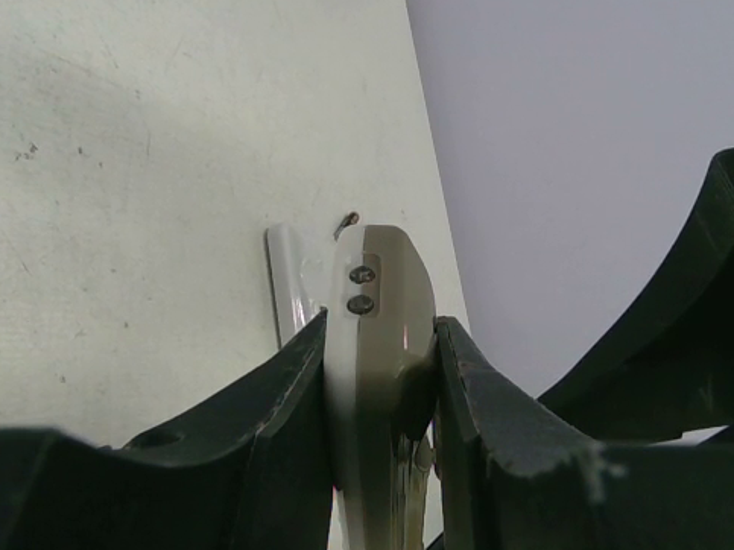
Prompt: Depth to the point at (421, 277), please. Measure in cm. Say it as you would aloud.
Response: thirteen centimetres

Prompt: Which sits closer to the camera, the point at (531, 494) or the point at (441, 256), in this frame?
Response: the point at (531, 494)

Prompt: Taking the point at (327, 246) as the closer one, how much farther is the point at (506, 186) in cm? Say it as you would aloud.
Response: thirty-six centimetres

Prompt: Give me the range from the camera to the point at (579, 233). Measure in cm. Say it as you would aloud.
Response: seventy-eight centimetres

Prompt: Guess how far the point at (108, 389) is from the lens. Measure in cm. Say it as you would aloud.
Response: twenty-six centimetres

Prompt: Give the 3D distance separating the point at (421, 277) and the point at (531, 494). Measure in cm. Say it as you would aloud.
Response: nine centimetres

